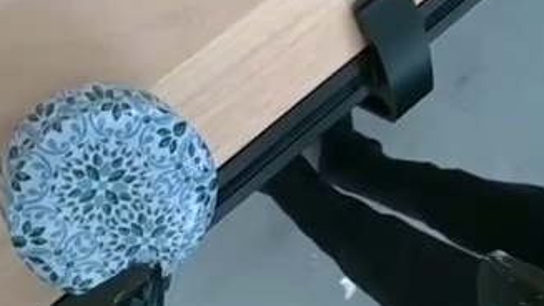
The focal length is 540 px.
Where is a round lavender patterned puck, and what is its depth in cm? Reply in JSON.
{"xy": [108, 178], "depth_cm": 14.9}
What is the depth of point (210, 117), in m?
0.204
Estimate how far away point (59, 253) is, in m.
0.150
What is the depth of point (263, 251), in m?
1.213
